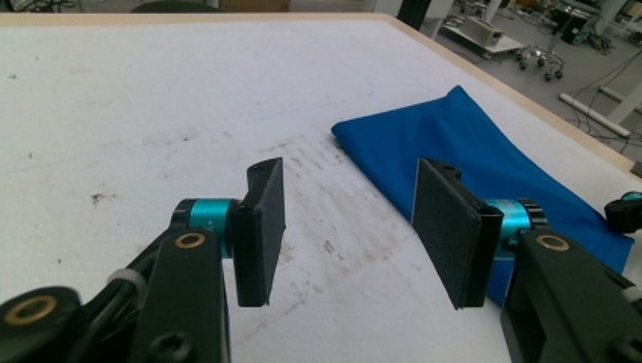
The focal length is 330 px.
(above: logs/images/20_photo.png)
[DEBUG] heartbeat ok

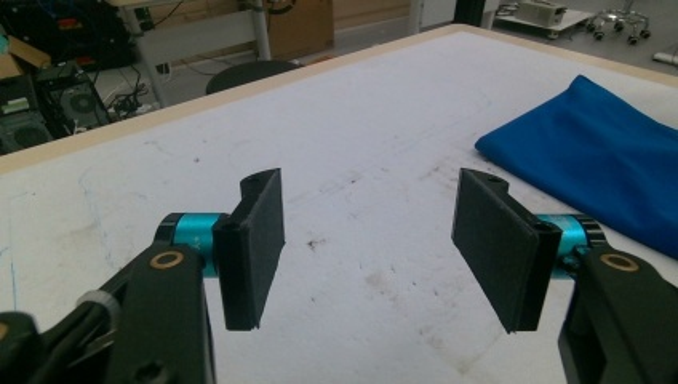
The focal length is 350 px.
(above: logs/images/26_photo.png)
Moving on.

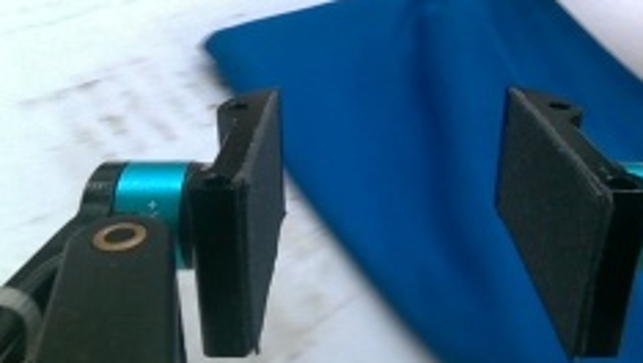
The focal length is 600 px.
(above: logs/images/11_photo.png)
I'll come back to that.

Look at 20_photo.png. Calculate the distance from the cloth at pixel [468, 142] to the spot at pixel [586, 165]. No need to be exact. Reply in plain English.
In the real scene, the cloth at pixel [468, 142] and the spot at pixel [586, 165] are separated by 170 mm, point to point.
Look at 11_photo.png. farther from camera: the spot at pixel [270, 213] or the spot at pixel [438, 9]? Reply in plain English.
Of the spot at pixel [270, 213] and the spot at pixel [438, 9], the more remote from the camera is the spot at pixel [438, 9].
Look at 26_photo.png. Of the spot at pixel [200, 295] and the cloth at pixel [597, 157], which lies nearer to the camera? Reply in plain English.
Depth-wise, of the spot at pixel [200, 295] and the cloth at pixel [597, 157], the nearer is the spot at pixel [200, 295].
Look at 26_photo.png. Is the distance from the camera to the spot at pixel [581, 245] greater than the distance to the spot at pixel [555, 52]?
nope
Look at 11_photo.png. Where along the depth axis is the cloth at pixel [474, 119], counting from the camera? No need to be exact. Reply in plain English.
The cloth at pixel [474, 119] lies at roughly 245 mm from the camera.
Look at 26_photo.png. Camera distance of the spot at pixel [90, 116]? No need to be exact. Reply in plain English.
Looking through the camera, the spot at pixel [90, 116] is about 1418 mm away.
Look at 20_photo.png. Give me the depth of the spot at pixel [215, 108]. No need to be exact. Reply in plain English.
The photo places the spot at pixel [215, 108] at a depth of 291 mm.
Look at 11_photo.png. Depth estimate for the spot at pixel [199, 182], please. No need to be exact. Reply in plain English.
Measured from the camera, the spot at pixel [199, 182] is 83 mm away.
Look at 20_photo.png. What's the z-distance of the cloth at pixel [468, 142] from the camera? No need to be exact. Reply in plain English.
The distance between the lens and the cloth at pixel [468, 142] is 325 mm.
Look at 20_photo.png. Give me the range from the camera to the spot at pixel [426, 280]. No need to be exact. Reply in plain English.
From where the picture was taken, the spot at pixel [426, 280] is about 212 mm away.
